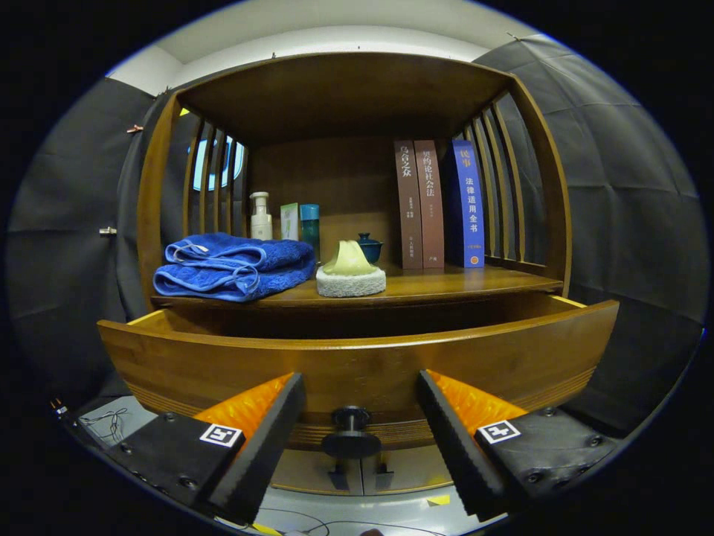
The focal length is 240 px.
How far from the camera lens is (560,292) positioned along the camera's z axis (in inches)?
8.61

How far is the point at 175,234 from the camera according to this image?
84.3 centimetres

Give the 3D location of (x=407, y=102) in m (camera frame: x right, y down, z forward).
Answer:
(0.095, -0.365, 0.354)

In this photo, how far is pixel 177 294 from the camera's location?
0.762ft

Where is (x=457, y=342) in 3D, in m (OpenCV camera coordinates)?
(0.063, 0.053, 0.135)

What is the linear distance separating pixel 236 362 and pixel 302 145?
22.83 inches

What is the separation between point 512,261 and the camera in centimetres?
33.9

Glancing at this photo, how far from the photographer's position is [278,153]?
1.740 ft

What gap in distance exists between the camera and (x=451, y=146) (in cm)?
37.2

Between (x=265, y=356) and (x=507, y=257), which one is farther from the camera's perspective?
(x=507, y=257)

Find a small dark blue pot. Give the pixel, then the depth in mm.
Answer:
[369,246], 443 mm

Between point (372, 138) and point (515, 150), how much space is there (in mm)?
651

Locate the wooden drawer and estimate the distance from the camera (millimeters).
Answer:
[355,358], 136 millimeters

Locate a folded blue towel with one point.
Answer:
(236, 266)

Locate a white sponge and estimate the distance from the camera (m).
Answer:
[351, 272], 0.234 m

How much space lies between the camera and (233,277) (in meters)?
0.213

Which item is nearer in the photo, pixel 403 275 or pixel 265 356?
pixel 265 356

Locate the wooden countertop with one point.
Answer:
[473, 281]

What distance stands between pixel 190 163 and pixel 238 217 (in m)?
0.234

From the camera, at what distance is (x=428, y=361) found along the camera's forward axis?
13.6 centimetres

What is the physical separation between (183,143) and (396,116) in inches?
41.25

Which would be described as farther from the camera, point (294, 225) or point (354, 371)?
point (294, 225)

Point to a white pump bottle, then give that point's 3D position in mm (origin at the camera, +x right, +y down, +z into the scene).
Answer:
(262, 217), at (-187, -115, 448)
